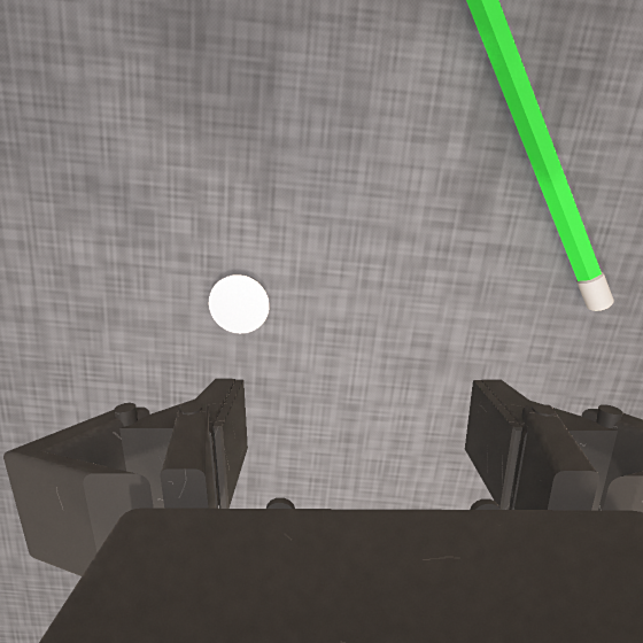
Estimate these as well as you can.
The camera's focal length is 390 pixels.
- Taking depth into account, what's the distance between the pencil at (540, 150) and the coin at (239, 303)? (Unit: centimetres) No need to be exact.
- around 12 cm
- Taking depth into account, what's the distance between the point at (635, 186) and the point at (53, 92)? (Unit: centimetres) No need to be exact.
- around 22 cm
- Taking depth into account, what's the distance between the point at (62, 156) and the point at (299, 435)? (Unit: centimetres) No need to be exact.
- around 14 cm
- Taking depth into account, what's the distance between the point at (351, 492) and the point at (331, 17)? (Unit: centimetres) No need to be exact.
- around 19 cm
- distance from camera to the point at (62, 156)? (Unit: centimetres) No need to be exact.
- around 14 cm
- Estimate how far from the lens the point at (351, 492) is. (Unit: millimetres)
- around 188 mm
